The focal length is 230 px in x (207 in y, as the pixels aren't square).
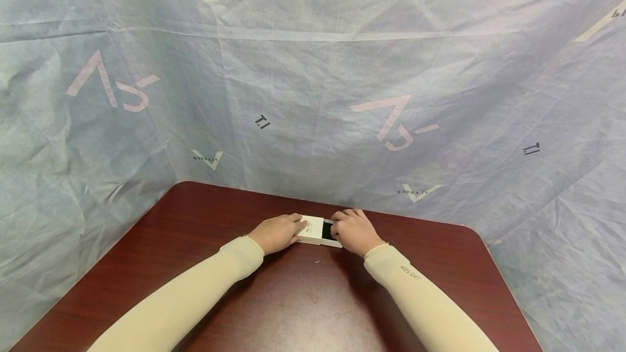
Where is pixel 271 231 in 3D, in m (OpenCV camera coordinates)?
(-0.091, 0.139, 0.521)

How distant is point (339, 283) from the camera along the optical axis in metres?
0.556

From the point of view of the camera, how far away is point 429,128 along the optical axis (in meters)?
0.489

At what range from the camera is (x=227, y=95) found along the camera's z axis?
49.2cm

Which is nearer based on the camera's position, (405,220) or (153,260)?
(153,260)

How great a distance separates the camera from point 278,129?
1.768ft

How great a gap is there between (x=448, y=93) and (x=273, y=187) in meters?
0.529

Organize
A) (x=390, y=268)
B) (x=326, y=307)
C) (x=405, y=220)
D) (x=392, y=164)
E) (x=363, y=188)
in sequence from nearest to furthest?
(x=390, y=268), (x=326, y=307), (x=392, y=164), (x=363, y=188), (x=405, y=220)

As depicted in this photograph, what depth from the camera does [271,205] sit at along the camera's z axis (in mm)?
751

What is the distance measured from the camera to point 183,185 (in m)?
0.770

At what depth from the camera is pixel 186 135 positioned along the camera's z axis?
2.108 ft

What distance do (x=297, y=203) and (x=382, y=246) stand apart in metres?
0.343

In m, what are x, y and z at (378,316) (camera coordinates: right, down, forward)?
(0.148, 0.350, 0.517)

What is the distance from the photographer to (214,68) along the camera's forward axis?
0.456m

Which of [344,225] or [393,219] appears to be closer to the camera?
[344,225]

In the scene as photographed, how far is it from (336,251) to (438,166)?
36.9 cm

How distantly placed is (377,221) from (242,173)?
1.535 feet

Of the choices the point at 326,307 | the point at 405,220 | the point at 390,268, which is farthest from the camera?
the point at 405,220

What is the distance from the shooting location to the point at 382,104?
46.3cm

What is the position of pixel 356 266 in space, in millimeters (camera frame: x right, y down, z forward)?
(114, 262, 600)

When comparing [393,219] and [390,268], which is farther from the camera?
[393,219]

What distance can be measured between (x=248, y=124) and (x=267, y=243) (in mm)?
303

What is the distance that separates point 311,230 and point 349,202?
0.181 metres
